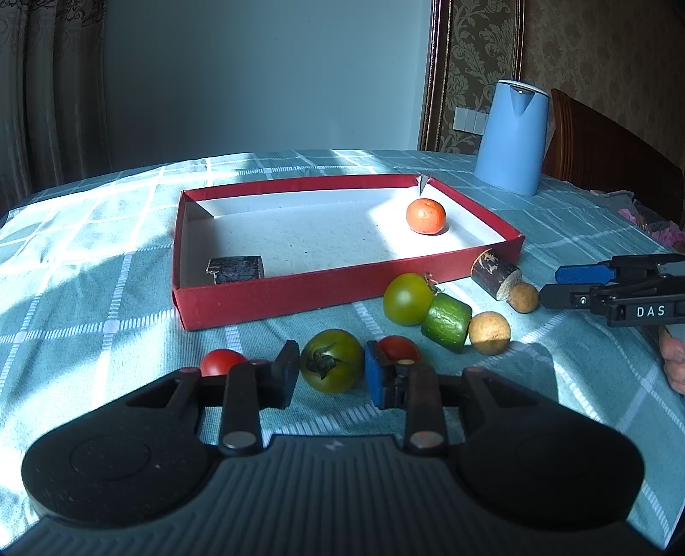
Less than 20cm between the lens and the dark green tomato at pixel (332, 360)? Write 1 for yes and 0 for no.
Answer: 1
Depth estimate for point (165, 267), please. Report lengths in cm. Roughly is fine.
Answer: It's 24cm away.
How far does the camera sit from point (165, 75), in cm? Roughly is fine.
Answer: Close to 88cm.
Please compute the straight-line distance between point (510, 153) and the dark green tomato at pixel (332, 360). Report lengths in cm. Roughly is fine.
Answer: Close to 59cm.
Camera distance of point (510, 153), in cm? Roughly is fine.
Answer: Looks like 54cm.
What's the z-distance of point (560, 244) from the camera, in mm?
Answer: I'd say 355mm.
